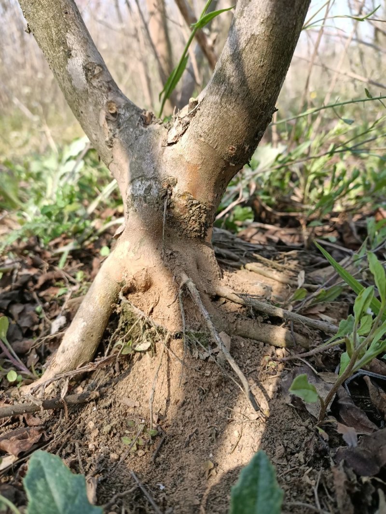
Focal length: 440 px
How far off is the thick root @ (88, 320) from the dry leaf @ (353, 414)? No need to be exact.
25 cm.
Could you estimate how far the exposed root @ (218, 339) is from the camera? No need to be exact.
36 cm.
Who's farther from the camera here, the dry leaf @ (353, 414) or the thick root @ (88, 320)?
The thick root.
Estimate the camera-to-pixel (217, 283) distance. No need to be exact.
43 cm.
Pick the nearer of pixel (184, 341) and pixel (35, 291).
Pixel (184, 341).
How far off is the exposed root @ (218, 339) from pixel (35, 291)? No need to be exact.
28 cm.
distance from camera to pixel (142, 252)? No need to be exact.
42 cm.
